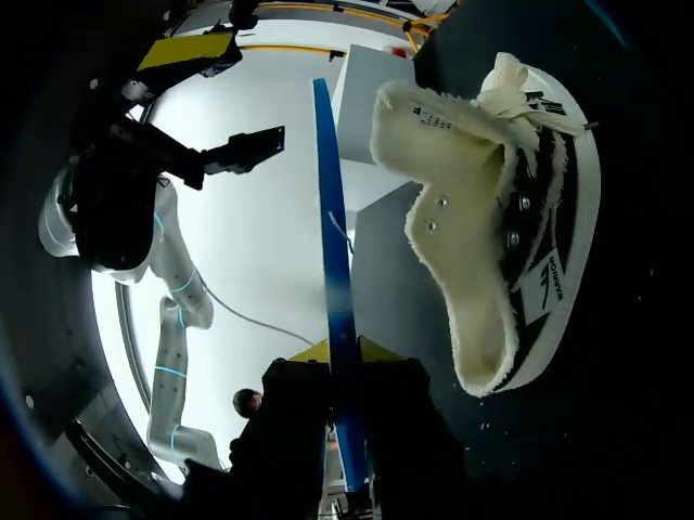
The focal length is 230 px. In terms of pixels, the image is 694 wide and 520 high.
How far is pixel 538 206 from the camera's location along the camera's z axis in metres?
0.080

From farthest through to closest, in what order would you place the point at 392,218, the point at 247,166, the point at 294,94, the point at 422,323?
the point at 294,94, the point at 392,218, the point at 422,323, the point at 247,166

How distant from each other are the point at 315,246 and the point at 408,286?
131.3 cm

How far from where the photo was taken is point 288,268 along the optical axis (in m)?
1.602

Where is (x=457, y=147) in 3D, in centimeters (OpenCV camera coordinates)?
(7.0, -6.9, 12.1)

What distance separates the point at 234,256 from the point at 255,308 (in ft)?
1.354

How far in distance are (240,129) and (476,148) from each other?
1.814 meters

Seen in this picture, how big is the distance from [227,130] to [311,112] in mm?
674

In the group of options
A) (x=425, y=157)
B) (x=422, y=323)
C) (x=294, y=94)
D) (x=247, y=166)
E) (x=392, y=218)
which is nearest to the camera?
(x=425, y=157)

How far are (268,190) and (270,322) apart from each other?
0.973m

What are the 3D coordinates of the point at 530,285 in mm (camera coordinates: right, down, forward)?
(95, 15, 89)

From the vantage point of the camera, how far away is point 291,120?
1.474m

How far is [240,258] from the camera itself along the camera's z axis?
1532 millimetres

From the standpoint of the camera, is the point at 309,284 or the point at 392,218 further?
the point at 309,284

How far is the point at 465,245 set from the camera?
0.476 feet

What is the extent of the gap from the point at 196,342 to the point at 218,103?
6.426ft

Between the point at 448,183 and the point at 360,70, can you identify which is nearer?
the point at 448,183

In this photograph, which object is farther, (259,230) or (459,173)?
(259,230)

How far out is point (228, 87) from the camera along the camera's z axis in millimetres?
1332

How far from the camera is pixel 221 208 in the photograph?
1.470m

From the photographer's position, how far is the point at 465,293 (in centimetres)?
15.1

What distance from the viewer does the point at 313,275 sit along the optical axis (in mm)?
1641

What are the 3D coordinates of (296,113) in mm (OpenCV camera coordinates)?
(-383, -1096, 1471)
